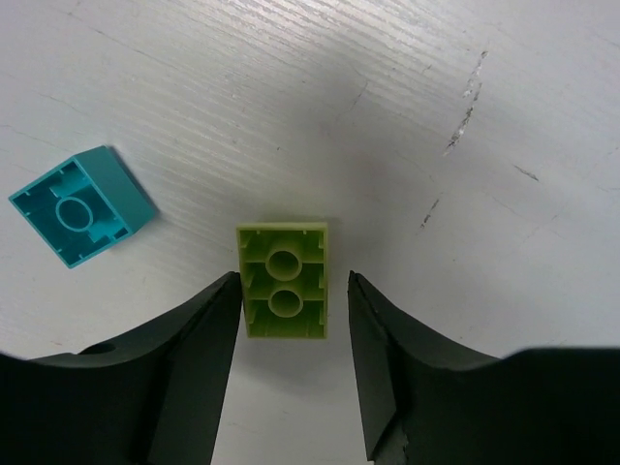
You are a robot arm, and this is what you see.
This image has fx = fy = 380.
Work out which of point (185, 328) and point (340, 399) is closer to the camera. Answer: point (185, 328)
Work out which of point (300, 436) and point (604, 90) is closer to the camera. Answer: point (604, 90)
How far is point (597, 237) from me, looking through this camera in inches? Answer: 5.9
What's the distance from my viewpoint to point (102, 239) in inches? Answer: 5.4
what is distance of point (567, 265) to the camera
Use inches. Answer: 6.1
If you measured straight from point (300, 436) to point (340, 399) with a ruler, what would you get in inches? Answer: 1.4
How distant is point (102, 239) from point (597, 237) in inches? Answer: 7.5
